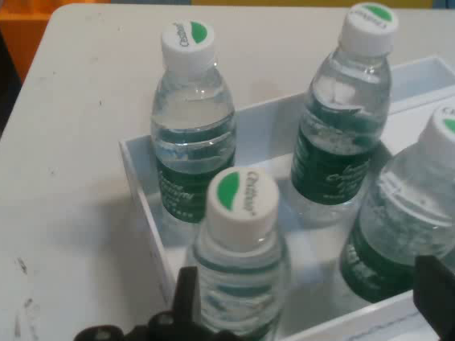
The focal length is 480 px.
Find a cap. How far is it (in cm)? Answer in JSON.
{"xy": [370, 26], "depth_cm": 28.7}
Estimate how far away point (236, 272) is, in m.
0.232
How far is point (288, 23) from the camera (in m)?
0.609
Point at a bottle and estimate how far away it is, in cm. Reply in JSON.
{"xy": [238, 251], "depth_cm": 22.3}
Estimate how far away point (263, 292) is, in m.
0.246
